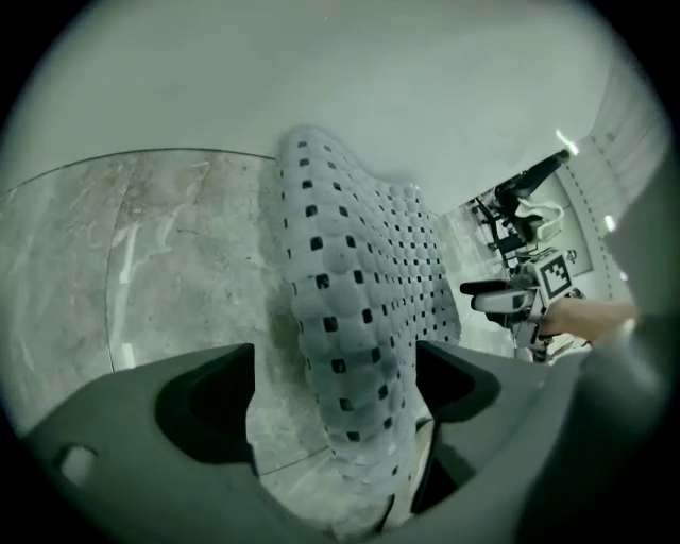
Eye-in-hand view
The spot at (253, 158) is at a depth of 0.162 m.
The nearer to the camera, of the spot at (271, 162) and the spot at (218, 273), is the spot at (218, 273).
Between the spot at (200, 283) and the spot at (233, 245), the object deeper in the scene is the spot at (233, 245).
The spot at (220, 296) has a depth from the camera of 0.114 m.
The spot at (256, 158) lies at roughly 0.164 m from the camera.
As the crow flies, the spot at (220, 296) to the spot at (271, 162) is 0.174 m.
Straight-line distance, the spot at (256, 158) to the spot at (218, 273): 0.149 m.
The spot at (253, 158) lies at a distance from the spot at (233, 245) of about 0.120 m.
